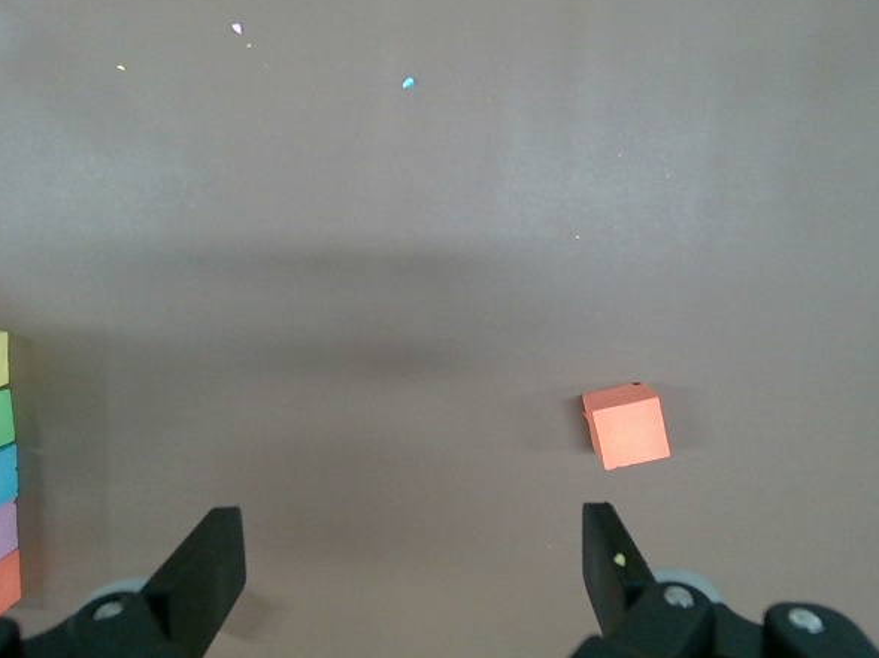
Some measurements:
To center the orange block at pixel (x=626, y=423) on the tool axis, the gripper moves 17.3 centimeters to the right and 9.3 centimeters down.
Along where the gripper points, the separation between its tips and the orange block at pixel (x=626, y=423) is 35.5 centimeters.
